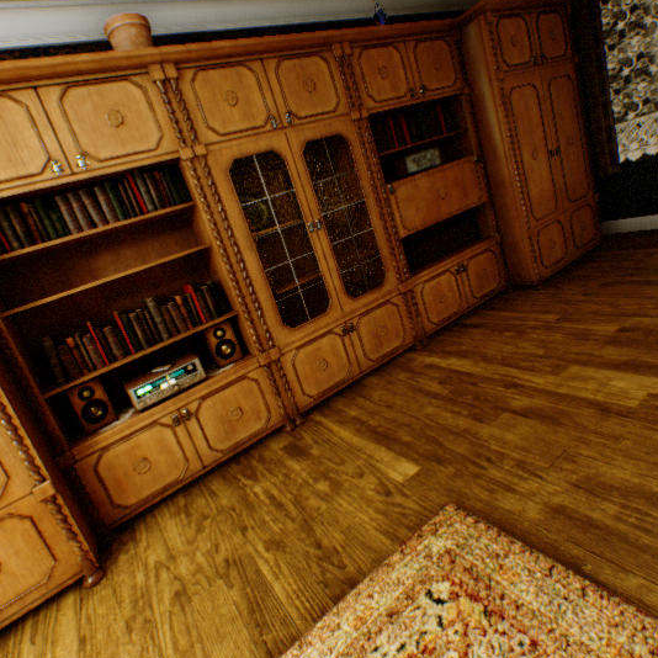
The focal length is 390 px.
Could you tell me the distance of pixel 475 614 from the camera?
138cm

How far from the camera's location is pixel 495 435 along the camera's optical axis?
2.22 m

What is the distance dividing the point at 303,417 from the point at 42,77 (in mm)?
2581

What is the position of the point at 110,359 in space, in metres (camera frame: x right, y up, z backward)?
(-1.33, -0.18, -2.32)

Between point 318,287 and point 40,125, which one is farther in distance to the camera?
point 318,287

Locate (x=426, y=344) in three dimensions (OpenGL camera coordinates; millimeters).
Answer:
(855, -127, -3567)

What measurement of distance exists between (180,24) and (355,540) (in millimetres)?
3622

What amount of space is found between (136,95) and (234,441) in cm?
225

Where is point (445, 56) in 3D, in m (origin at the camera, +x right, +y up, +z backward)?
(1.03, 2.44, -3.46)

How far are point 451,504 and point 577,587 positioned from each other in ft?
1.72

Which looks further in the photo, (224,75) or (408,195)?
(408,195)

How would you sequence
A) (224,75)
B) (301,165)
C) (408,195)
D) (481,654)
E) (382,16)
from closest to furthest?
1. (481,654)
2. (224,75)
3. (301,165)
4. (408,195)
5. (382,16)

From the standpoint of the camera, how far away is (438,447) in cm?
226

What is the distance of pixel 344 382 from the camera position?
317 cm

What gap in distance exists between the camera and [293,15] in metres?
3.29

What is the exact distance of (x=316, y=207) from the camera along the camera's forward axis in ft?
9.47

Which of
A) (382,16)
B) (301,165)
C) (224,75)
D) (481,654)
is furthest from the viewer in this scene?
(382,16)

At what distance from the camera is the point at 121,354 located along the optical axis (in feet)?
7.69

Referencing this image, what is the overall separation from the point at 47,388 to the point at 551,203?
15.0 ft

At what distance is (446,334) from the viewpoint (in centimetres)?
368

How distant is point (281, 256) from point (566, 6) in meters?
3.84

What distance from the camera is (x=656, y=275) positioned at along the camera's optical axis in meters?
3.51

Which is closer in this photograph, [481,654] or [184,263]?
[481,654]
